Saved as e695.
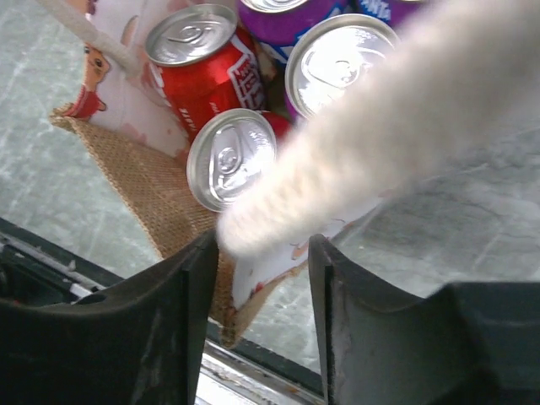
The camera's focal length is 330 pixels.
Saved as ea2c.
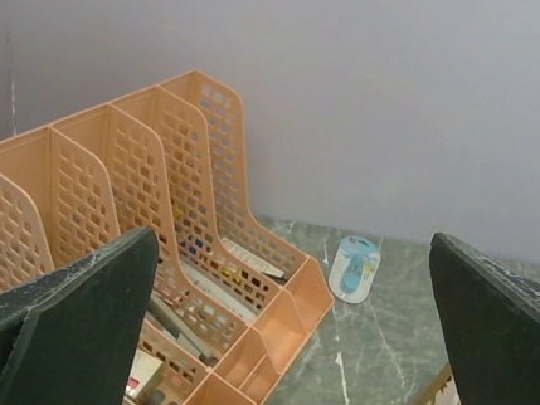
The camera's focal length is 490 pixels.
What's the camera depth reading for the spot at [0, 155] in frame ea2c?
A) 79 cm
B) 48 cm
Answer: B
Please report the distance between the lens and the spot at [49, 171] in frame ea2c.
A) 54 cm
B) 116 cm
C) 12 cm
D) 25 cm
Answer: A
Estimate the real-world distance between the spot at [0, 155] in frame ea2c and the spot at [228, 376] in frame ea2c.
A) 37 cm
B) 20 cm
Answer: A
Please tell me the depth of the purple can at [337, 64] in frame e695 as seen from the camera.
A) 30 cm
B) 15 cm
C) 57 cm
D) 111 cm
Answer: B
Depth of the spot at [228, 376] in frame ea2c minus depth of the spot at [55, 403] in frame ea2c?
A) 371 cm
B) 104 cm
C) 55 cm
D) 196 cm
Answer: C
